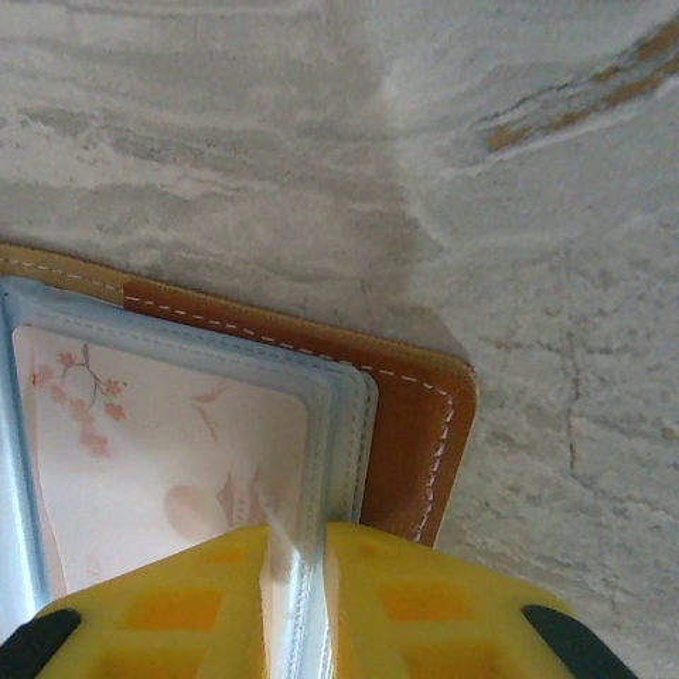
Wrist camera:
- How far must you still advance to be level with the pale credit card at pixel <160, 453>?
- 7 mm.
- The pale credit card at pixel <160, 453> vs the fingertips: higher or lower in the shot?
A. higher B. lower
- A
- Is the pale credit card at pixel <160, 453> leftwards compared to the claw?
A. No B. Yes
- B
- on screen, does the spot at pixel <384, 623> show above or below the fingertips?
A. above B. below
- B
